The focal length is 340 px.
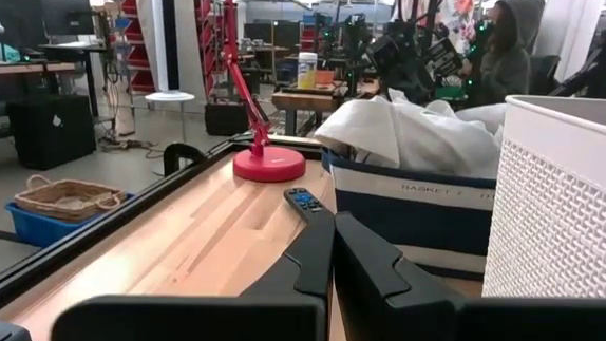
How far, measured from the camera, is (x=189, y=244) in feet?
1.451

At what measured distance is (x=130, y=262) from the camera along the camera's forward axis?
0.402 metres

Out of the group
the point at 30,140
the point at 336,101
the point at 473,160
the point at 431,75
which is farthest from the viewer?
the point at 30,140

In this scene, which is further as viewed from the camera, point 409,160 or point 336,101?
point 336,101

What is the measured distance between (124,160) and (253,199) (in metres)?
3.150

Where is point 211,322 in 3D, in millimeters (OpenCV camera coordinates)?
(-9, 16, 35)

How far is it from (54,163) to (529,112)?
372.0cm

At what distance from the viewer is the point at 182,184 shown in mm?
623

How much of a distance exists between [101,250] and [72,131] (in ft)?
11.097

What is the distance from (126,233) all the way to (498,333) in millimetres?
503

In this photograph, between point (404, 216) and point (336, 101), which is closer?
point (404, 216)

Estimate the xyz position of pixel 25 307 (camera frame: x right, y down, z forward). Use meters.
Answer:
(-0.269, 0.133, 0.329)

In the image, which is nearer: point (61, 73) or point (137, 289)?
point (137, 289)

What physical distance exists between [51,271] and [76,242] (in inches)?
1.80

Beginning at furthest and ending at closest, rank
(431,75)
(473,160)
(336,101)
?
(336,101)
(431,75)
(473,160)

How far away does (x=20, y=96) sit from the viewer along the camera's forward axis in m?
3.137

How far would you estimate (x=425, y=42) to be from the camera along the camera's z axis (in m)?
0.559

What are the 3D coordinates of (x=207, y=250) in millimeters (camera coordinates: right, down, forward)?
(-120, 101, 431)

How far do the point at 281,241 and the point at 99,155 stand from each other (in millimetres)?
3576

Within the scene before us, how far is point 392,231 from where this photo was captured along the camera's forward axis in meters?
0.379

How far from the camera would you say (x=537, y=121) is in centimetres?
19.8

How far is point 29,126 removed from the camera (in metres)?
2.880

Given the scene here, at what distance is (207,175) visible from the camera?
669 mm
